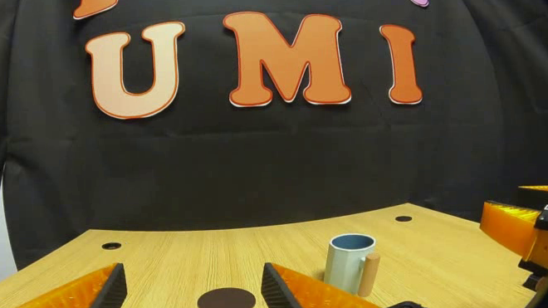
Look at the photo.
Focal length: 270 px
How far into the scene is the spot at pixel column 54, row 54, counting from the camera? 259 mm
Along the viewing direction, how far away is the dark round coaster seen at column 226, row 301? 197 mm
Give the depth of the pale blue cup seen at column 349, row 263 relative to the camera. 199 mm
